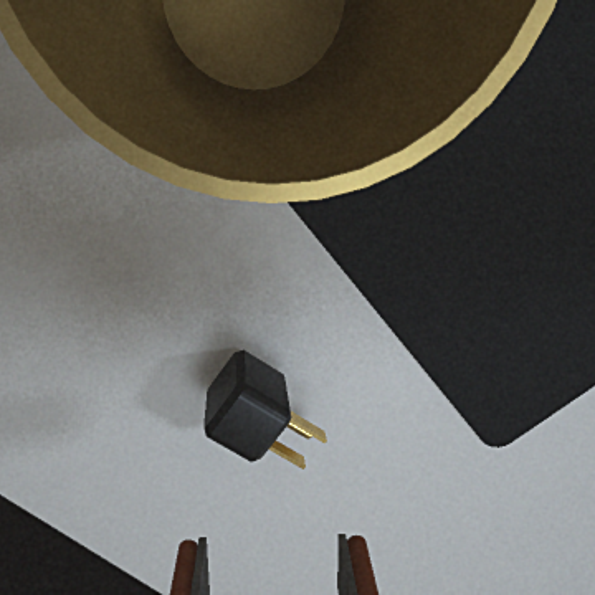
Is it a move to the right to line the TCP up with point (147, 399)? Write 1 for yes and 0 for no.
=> 0
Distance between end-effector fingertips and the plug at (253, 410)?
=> I estimate 6.3 cm.
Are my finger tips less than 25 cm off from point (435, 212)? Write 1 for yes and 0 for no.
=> 1
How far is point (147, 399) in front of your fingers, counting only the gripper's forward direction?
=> Approximately 9.5 cm.
